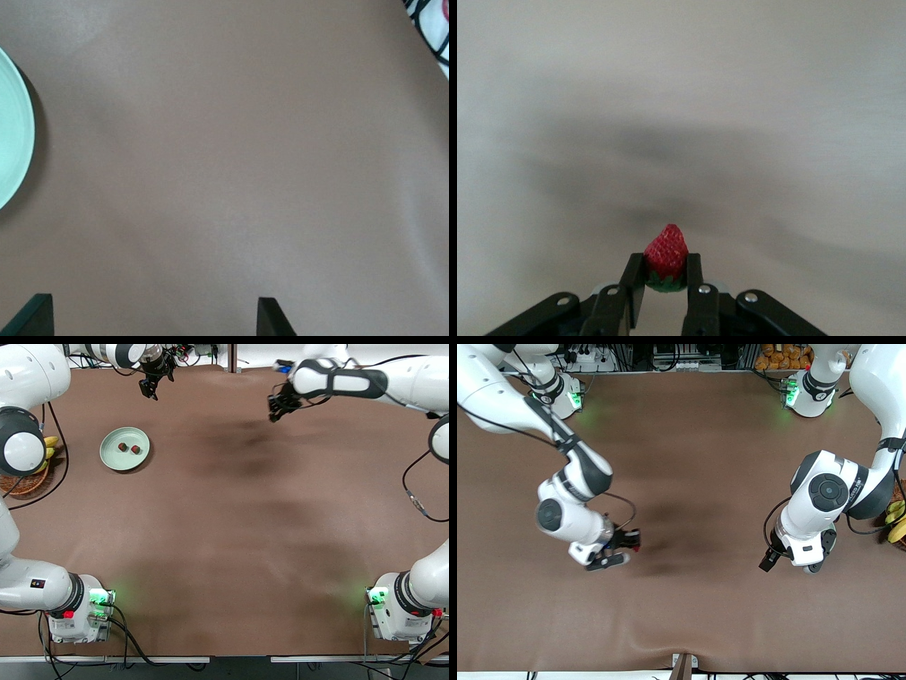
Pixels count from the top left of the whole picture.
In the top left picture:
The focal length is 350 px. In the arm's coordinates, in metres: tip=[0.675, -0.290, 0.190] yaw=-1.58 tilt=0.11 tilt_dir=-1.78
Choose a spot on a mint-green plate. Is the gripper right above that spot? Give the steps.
Mint-green plate: at (1, 81)
Spot straight below the gripper: (148, 225)
Offset right in the picture ≈ -0.131 m
Offset up in the picture ≈ 0.143 m
Picture right, in the arm's axes = (cos(yaw), sin(yaw)) = (cos(-1.58), sin(-1.58)) = (-0.009, -1.000)
Picture up, in the arm's axes = (-sin(yaw), cos(yaw)) = (1.000, -0.009)
Move = offset right * picture right + offset up * picture up = -0.131 * (-0.009, -1.000) + 0.143 * (1.000, -0.009) = (0.144, 0.130) m
Target = tip + move = (0.675, -0.290) + (0.144, 0.130) = (0.819, -0.160) m
Distance to move = sqrt(0.144^2 + 0.130^2) = 0.194 m
Lined up (within 0.02 m)? 0.194 >= 0.02, so no
